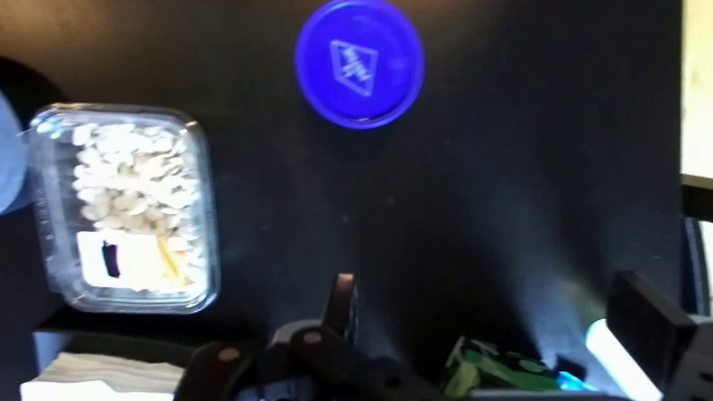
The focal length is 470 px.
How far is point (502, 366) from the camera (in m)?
0.498
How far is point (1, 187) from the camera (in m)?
0.409
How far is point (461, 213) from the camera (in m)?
0.497
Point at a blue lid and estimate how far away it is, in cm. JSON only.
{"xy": [360, 56], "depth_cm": 42.7}
